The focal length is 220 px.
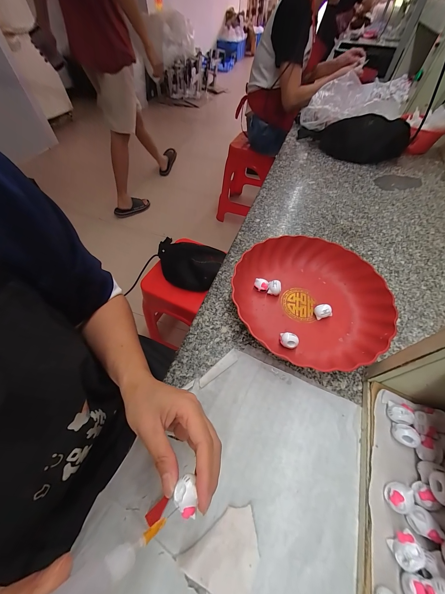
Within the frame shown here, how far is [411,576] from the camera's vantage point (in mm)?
189

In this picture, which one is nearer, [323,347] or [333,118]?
[323,347]

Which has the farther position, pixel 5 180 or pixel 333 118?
pixel 333 118

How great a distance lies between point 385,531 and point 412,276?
0.407 metres

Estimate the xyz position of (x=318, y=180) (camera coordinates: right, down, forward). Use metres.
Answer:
(0.282, -0.344, 0.643)

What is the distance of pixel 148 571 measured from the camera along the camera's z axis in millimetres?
202

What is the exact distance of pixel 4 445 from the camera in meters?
0.182

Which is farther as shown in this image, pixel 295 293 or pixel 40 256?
pixel 295 293

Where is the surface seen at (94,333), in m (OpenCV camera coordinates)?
(-0.166, 0.048, 0.283)

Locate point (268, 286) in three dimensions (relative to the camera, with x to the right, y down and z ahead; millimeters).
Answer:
(80, -18, 376)

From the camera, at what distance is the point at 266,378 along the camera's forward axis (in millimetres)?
306

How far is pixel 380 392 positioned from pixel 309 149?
82.6cm

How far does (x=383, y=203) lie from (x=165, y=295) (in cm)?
66.8

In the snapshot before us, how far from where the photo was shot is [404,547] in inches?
7.65

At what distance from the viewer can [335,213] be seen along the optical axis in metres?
0.544

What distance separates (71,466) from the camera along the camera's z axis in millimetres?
238

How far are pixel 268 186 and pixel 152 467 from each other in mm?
651

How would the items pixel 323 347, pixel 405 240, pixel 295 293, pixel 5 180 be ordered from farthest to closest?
pixel 405 240
pixel 295 293
pixel 323 347
pixel 5 180

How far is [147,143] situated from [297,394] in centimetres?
259.1

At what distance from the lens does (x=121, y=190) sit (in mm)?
1765

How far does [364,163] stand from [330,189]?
0.231m

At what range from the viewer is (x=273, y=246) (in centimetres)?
40.8

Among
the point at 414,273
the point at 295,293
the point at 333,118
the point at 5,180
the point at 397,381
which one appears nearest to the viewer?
the point at 5,180
